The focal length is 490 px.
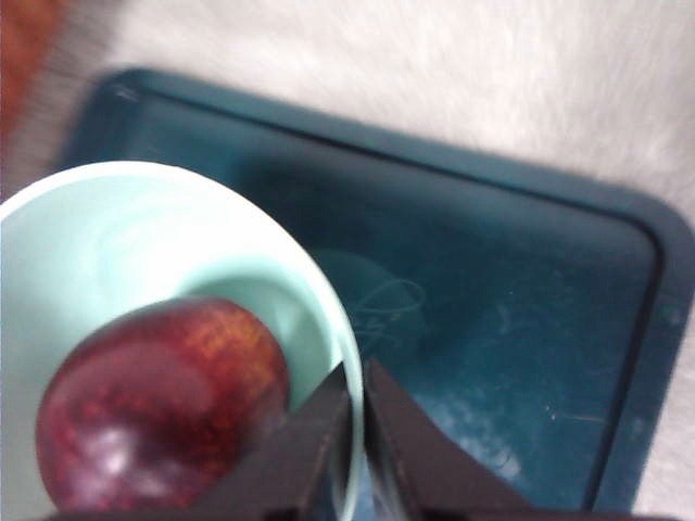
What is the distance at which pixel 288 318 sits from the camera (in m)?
0.151

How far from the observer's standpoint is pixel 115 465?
103mm

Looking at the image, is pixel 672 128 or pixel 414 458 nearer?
pixel 414 458

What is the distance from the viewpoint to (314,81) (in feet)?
0.706

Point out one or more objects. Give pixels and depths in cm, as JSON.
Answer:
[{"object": "plum", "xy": [164, 407], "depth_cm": 10.9}]

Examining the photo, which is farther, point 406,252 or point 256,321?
point 406,252

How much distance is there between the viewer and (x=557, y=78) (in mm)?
195

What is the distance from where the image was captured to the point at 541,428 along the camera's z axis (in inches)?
6.98

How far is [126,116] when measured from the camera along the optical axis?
22.8cm

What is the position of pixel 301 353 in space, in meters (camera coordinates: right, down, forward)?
(-0.017, 0.029, 0.150)

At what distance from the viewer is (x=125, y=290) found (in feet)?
0.506

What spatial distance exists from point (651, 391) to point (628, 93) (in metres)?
0.111

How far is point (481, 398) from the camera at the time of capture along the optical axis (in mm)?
183

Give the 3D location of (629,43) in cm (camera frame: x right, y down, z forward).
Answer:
(10.7, -8.4, 19.2)

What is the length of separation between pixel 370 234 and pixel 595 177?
8.9 cm

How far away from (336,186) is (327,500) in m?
0.139

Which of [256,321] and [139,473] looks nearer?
[139,473]

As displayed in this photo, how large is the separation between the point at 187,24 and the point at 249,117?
61 millimetres
